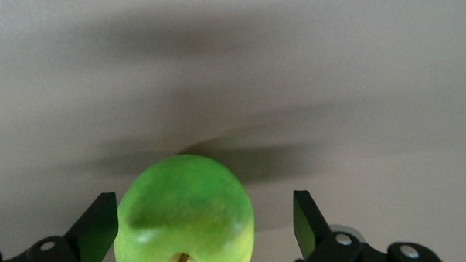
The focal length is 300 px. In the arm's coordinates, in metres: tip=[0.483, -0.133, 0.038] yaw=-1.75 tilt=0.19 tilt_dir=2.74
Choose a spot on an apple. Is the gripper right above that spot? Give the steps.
Apple: pixel (186, 215)
Spot straight below the gripper: (205, 197)
Offset right in the image ~ -0.009 m
Offset up in the image ~ -0.005 m
Image right, in the arm's axes = (cos(yaw), sin(yaw)) = (cos(-1.75), sin(-1.75)) = (-0.178, -0.984)
Image up, in the arm's axes = (-sin(yaw), cos(yaw)) = (0.984, -0.178)
Move = offset right * image right + offset up * image up = -0.009 * (-0.178, -0.984) + (-0.005) * (0.984, -0.178) = (-0.003, 0.010) m
Target = tip + move = (0.483, -0.133) + (-0.003, 0.010) = (0.480, -0.123) m
Distance to move = sqrt((-0.003)**2 + 0.010**2) = 0.010 m
Lined up (within 0.02 m)? 0.010 < 0.02, so yes
